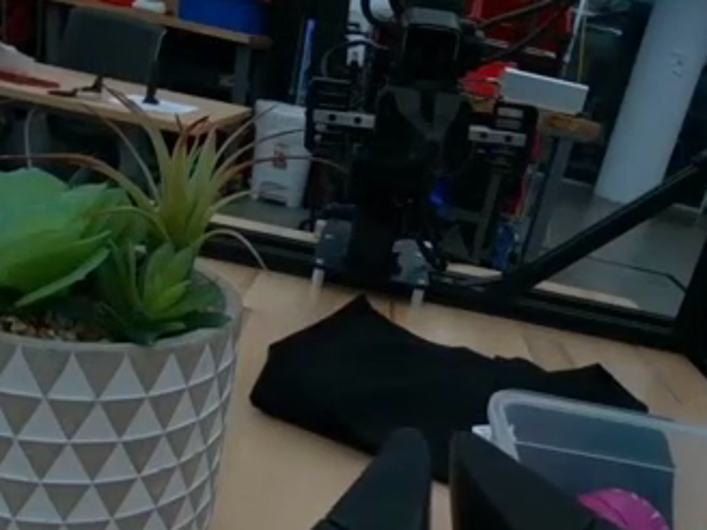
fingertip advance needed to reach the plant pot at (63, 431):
13cm
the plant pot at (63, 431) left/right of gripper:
left
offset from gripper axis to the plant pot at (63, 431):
left: 12cm, then down: 6cm
